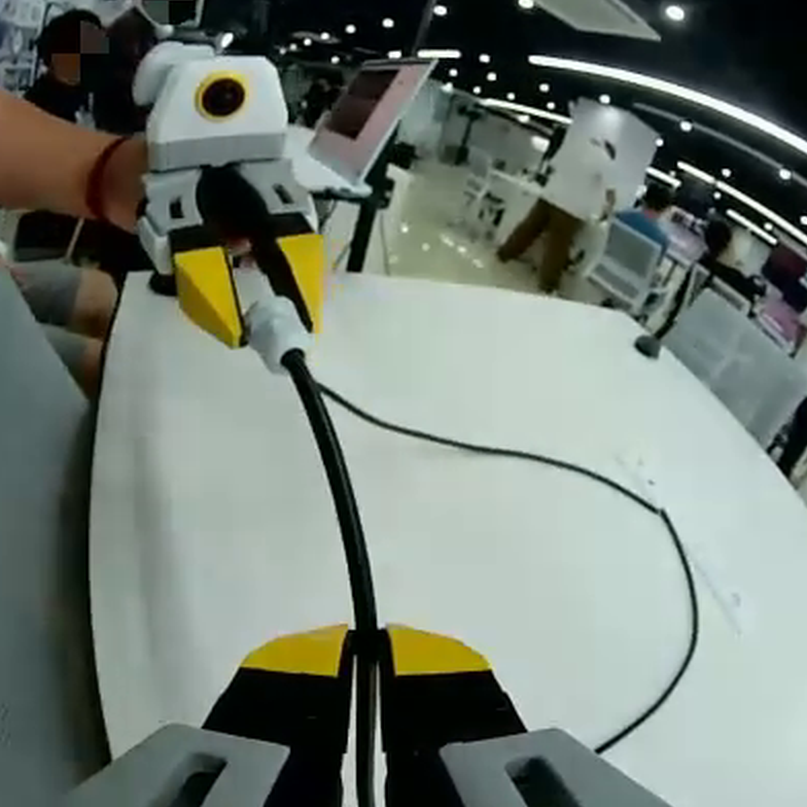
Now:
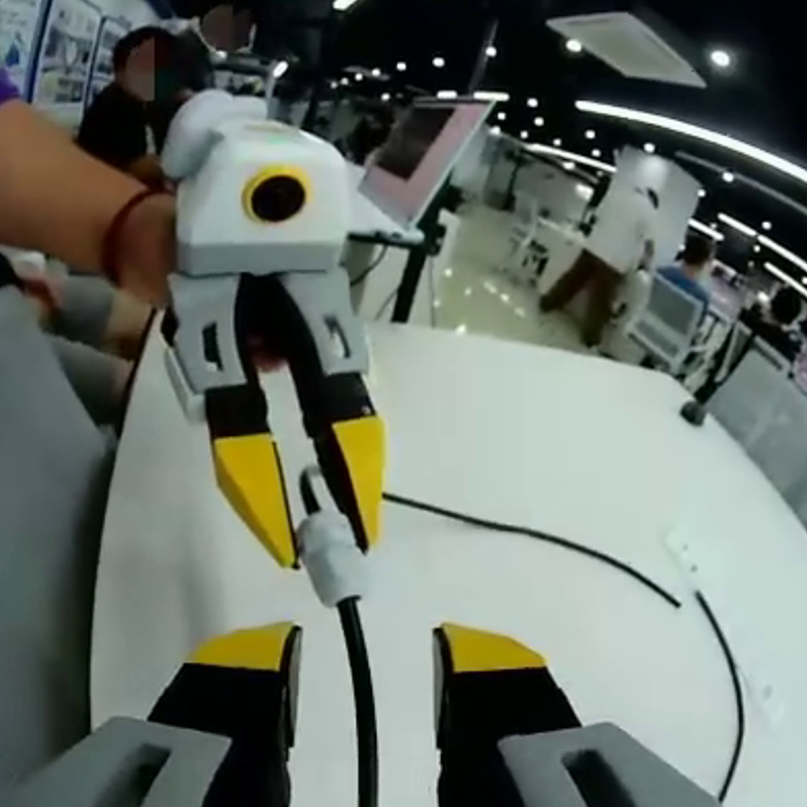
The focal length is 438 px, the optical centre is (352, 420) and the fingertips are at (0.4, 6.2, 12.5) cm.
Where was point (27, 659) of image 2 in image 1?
[31, 638]
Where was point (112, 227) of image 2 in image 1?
[94, 168]
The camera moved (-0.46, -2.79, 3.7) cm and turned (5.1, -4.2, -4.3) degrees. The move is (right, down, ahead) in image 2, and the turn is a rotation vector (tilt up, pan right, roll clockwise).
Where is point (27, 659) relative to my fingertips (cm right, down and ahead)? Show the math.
In image 1: (31, 638)
Lens distortion: too large to triangulate
Depth by eye ≈ 17.3 cm
Right of the camera ≈ -19.0 cm
Down from the camera ≈ 14.0 cm
From the fingertips = (right, down, depth) - fingertips = (-19.0, 14.0, 17.3) - (0.4, 6.2, 12.5) = (-19.4, 7.8, 4.8) cm
Would the fingertips close on that exact spot? no
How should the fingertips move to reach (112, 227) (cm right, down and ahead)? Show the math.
In image 1: (94, 168)
Lens distortion: too large to triangulate
Depth by eye ≈ 21.9 cm
Right of the camera ≈ -14.7 cm
Down from the camera ≈ -11.8 cm
From the fingertips = (right, down, depth) - fingertips = (-14.7, -11.8, 21.9) - (0.4, 6.2, 12.5) = (-15.1, -18.0, 9.4) cm
Would the fingertips close on that exact spot? no
